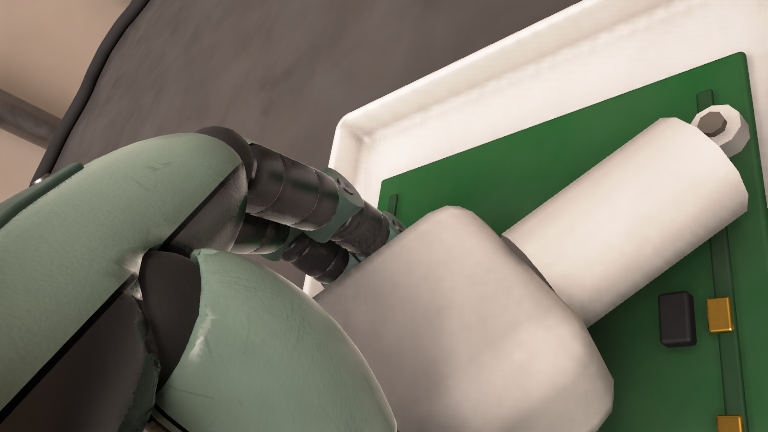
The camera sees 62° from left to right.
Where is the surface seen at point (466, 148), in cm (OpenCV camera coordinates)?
(2.9, -2.4, 22.6)

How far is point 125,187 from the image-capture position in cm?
8.5

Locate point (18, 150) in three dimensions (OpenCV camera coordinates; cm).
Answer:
(-75.1, -13.5, 132.4)

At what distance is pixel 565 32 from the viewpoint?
0.20m

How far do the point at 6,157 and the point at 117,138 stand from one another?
0.92m

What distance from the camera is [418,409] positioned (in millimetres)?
118

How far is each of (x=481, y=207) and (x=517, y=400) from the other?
96mm

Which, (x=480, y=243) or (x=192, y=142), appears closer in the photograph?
(x=192, y=142)

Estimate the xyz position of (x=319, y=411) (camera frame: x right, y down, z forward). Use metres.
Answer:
(-0.008, 0.024, 0.079)

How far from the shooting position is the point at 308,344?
8.0 centimetres

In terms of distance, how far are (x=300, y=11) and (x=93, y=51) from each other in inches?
48.61

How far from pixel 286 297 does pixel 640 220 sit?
0.08 meters

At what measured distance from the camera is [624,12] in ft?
0.63

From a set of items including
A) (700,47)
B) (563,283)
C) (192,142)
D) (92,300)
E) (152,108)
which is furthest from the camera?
(152,108)

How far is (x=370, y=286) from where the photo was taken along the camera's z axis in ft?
0.48

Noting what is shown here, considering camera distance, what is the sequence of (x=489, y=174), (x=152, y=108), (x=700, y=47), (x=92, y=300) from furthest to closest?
(x=152, y=108)
(x=489, y=174)
(x=700, y=47)
(x=92, y=300)

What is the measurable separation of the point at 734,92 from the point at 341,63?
0.21 meters

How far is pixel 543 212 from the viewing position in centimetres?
14.2

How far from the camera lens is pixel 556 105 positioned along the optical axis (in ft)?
0.67

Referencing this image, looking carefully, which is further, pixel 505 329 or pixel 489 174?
pixel 489 174

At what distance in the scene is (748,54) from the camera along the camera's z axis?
16.4cm

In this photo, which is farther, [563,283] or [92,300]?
[563,283]

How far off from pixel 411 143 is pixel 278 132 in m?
0.12
